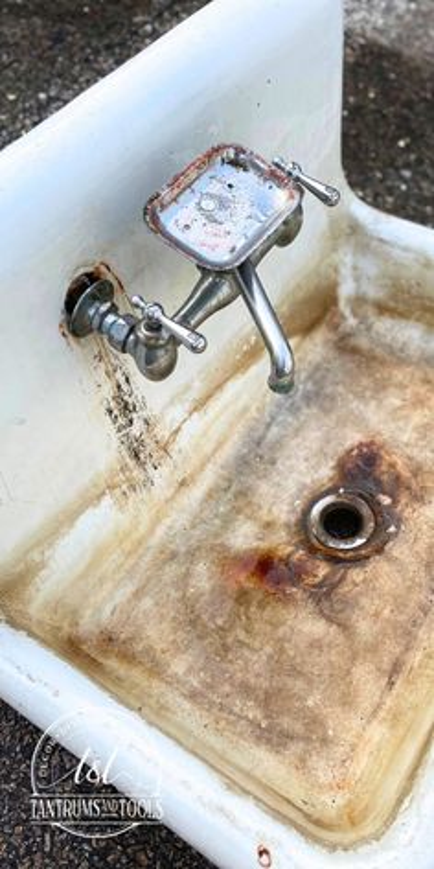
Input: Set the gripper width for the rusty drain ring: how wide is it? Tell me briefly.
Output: Just about 7 cm.
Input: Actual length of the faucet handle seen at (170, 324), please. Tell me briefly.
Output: I make the faucet handle seen at (170, 324) about 8 cm.
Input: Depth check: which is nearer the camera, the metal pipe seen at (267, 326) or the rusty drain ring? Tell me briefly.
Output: The metal pipe is closer to the camera.
